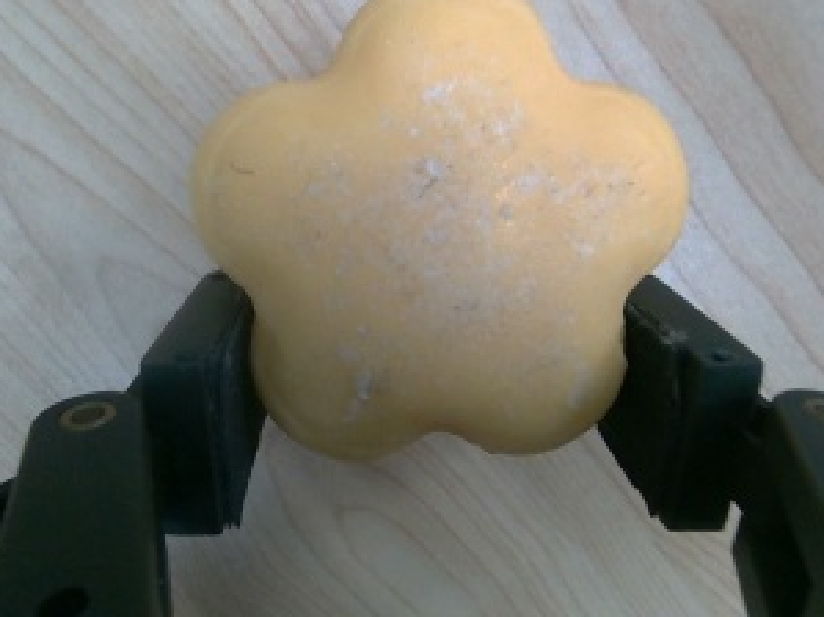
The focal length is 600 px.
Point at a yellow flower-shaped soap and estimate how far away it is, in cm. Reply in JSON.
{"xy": [442, 188], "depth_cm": 7.1}
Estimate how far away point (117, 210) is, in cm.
10.7
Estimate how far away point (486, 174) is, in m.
0.071
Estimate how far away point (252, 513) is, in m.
0.122
